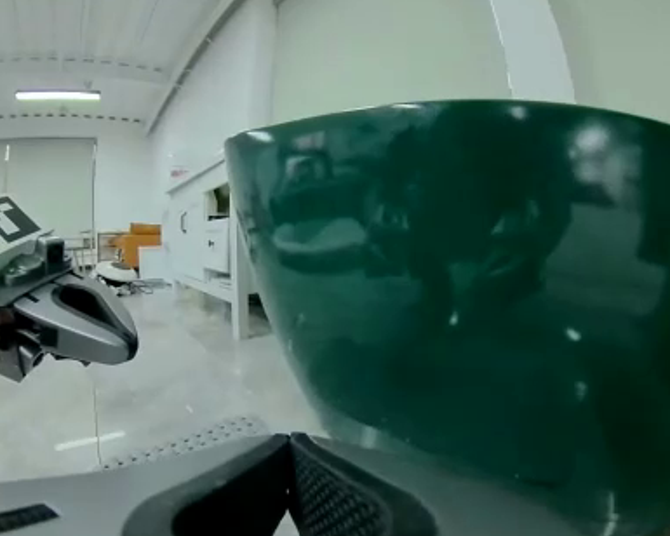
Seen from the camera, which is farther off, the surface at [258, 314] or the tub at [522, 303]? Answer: The surface at [258, 314].
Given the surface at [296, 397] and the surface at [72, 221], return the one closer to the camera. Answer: The surface at [296, 397].
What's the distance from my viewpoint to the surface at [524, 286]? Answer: Around 24 centimetres.
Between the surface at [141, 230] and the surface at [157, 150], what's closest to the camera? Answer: The surface at [141, 230].
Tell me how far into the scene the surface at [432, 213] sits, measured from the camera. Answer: Around 29 centimetres.
